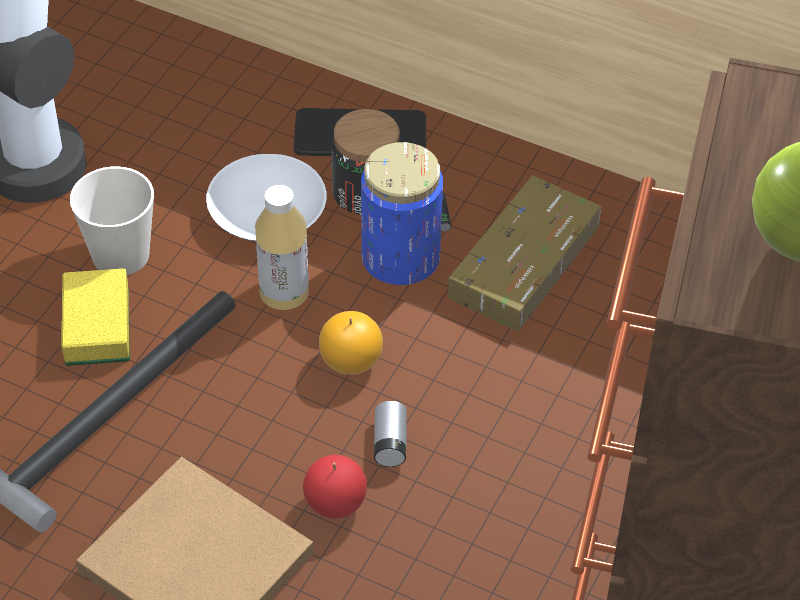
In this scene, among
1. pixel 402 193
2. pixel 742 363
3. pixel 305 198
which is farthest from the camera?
pixel 305 198

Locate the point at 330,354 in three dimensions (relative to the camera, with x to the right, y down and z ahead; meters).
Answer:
(-0.073, 0.057, 1.995)

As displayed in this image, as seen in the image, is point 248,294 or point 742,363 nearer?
point 742,363

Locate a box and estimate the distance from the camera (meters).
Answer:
(194, 544), 1.864 meters

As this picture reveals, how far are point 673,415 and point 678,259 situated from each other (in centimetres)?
10.9

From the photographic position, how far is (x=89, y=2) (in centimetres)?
241.7

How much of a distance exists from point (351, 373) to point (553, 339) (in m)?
0.228

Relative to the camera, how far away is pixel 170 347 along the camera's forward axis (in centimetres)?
202.2

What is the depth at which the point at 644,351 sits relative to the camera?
6.747ft

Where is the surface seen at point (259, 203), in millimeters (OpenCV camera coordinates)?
(-162, -111, 2187)

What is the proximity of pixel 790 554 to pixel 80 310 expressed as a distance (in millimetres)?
919

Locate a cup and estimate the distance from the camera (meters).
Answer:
[115, 207], 2.129 meters

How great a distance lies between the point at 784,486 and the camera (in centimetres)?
133.5

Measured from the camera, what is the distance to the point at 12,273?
211.9 cm

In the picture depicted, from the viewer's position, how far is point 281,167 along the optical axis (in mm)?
2207

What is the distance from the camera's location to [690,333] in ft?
4.068

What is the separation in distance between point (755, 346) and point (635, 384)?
31.34 inches

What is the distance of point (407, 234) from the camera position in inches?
80.48

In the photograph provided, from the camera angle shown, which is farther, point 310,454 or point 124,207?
point 124,207
